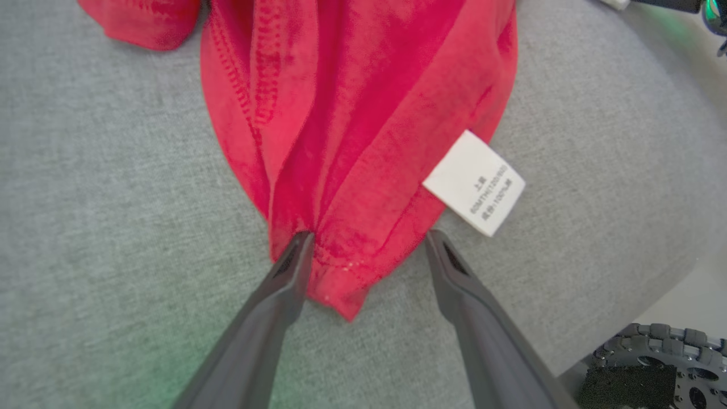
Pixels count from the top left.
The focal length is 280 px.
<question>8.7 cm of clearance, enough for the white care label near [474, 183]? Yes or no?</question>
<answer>Yes.</answer>
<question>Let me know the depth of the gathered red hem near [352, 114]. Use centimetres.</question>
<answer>10.9</answer>
